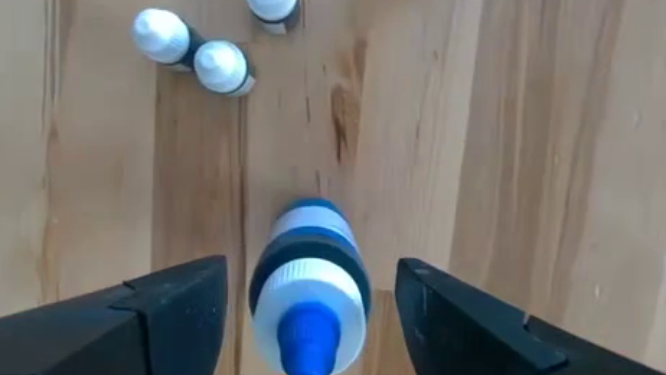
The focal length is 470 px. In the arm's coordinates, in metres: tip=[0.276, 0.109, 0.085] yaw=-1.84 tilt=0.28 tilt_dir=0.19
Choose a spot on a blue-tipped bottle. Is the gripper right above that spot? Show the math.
Blue-tipped bottle: at (306, 294)
Where the gripper would land: (319, 275)
Error right in the image ≈ -0.003 m
Error up in the image ≈ -0.004 m
Image right, in the arm's axes = (cos(yaw), sin(yaw)) = (cos(-1.84), sin(-1.84)) = (-0.266, -0.964)
Image up, in the arm's axes = (-sin(yaw), cos(yaw)) = (0.964, -0.266)
Move = error right · image right + error up · image up = -0.003 · (-0.266, -0.964) + (-0.004) · (0.964, -0.266) = (-0.003, 0.004) m
Goal = tip + move = (0.276, 0.109) + (-0.003, 0.004) = (0.273, 0.113) m
Length of the move = √((-0.003)² + 0.004²) = 0.005 m
Lined up (within 0.02 m)? 0.005 < 0.02, so yes
